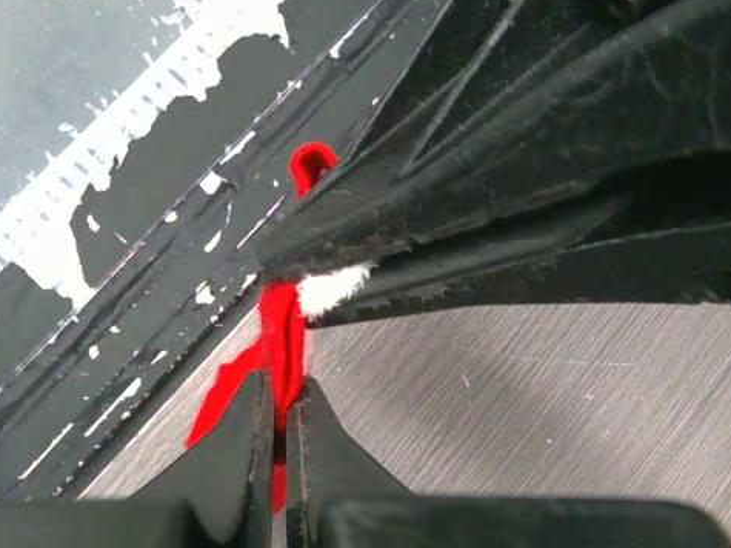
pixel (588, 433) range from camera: 39 centimeters
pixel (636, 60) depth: 8 centimeters
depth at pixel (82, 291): 35 centimeters
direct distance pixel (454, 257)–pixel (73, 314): 29 centimeters
